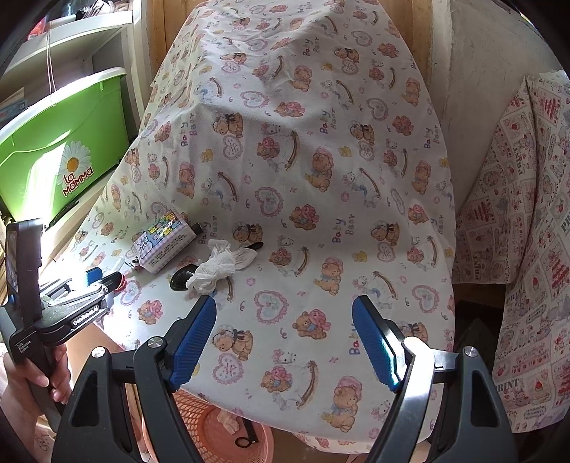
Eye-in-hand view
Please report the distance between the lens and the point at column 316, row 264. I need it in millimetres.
Roughly 238mm.

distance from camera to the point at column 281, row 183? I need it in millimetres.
Approximately 234mm.

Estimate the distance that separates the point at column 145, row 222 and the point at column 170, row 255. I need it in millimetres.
About 109mm.

